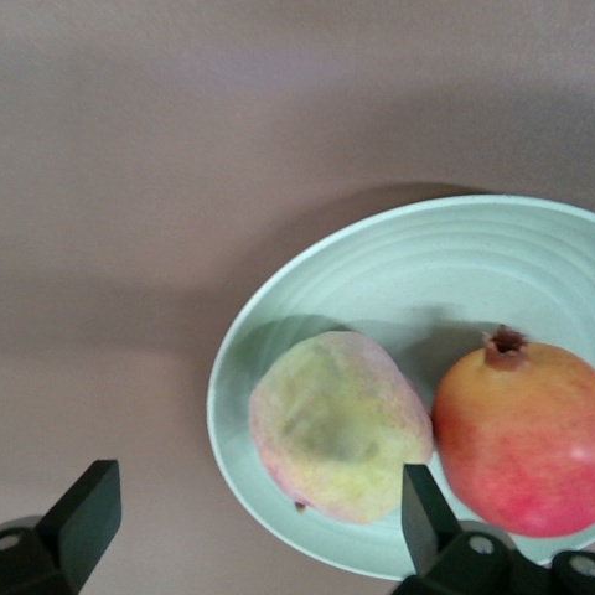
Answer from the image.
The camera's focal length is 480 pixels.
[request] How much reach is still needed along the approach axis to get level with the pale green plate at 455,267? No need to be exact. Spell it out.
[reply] five centimetres
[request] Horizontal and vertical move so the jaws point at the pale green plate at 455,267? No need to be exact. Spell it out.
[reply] eight centimetres to the right and seven centimetres up
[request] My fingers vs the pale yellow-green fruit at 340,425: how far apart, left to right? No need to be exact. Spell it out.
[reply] three centimetres to the right
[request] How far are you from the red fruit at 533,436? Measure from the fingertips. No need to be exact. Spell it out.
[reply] ten centimetres
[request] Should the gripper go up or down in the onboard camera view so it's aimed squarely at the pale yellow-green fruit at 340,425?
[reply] up
